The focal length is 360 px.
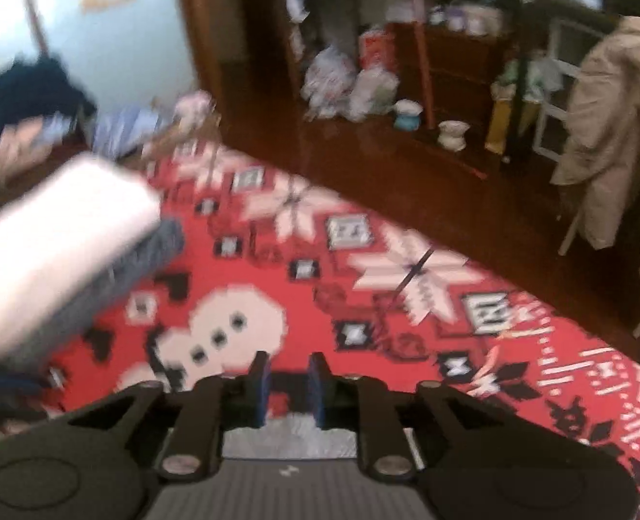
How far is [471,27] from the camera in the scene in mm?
1164

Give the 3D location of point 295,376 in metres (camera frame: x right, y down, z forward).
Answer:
(-0.014, 0.069, 0.207)

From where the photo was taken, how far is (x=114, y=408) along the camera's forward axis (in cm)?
6.6

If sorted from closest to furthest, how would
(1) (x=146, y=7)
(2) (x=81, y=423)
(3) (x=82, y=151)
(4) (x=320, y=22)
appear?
(2) (x=81, y=423), (3) (x=82, y=151), (1) (x=146, y=7), (4) (x=320, y=22)

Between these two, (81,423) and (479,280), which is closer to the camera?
(81,423)

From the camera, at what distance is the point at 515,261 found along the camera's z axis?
963mm

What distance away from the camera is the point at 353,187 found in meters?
1.28

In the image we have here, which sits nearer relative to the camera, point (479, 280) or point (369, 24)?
point (479, 280)

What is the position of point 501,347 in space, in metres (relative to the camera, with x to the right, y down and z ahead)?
(0.122, 0.056, 0.211)

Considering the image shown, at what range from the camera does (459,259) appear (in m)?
0.27

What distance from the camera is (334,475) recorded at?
5.2 centimetres

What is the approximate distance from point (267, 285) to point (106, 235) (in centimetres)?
12.5

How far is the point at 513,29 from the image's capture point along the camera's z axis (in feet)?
3.50

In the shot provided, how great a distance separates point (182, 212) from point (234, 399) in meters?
0.28

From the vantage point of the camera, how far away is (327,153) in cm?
147.3

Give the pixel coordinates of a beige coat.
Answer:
[627, 113]

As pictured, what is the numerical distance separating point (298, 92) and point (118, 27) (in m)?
1.04

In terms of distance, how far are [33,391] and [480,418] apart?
10.82 inches
